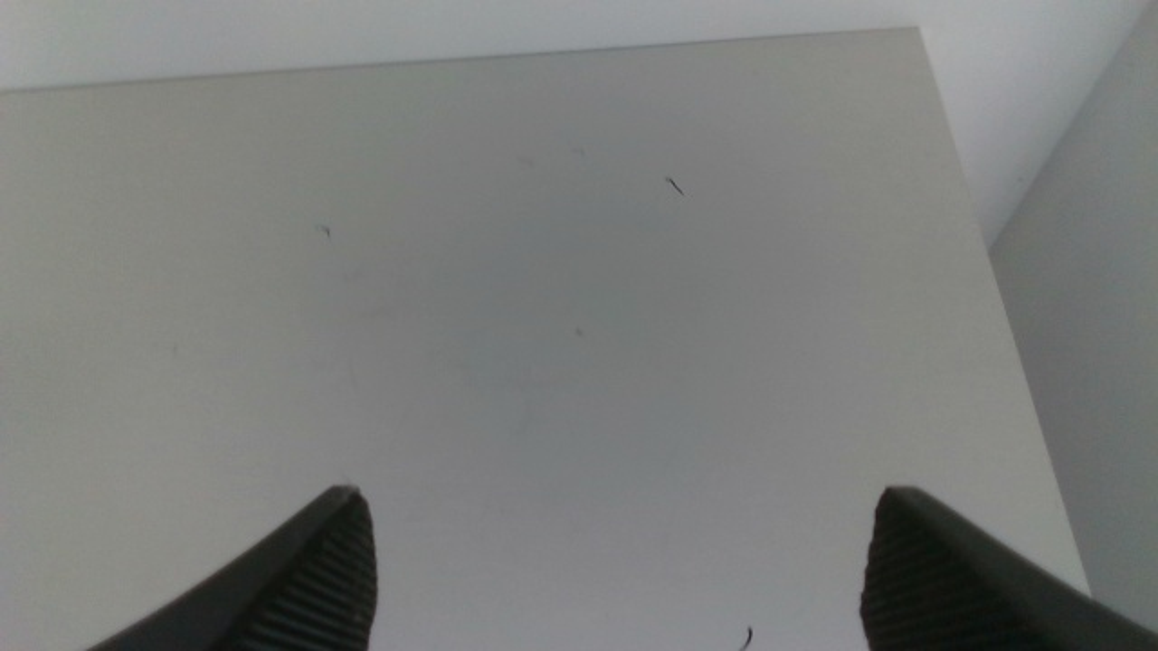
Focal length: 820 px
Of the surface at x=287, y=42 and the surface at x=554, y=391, the surface at x=554, y=391 is lower.
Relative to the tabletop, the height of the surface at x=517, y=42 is 0.7 inches.
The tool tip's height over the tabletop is 10.7 inches.
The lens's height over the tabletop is 15.4 inches.
